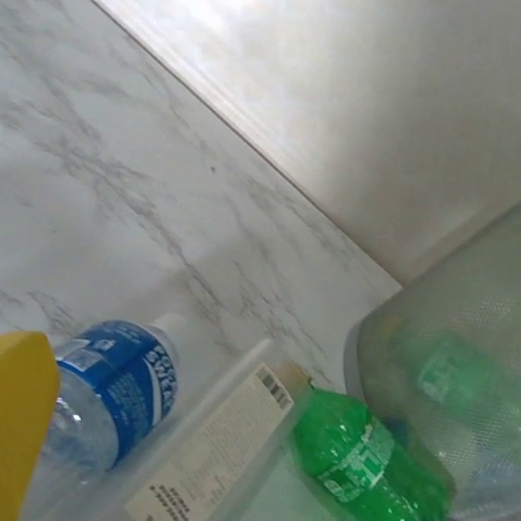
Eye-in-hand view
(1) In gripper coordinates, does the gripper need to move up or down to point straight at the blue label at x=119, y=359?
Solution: down
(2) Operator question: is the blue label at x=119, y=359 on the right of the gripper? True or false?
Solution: False
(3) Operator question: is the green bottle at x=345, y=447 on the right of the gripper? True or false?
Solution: True
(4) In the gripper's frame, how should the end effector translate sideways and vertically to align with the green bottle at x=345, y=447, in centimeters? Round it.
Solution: right: 2, down: 25
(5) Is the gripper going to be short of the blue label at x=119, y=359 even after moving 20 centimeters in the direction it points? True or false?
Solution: False
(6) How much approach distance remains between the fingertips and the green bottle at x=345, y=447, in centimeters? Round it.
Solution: 15
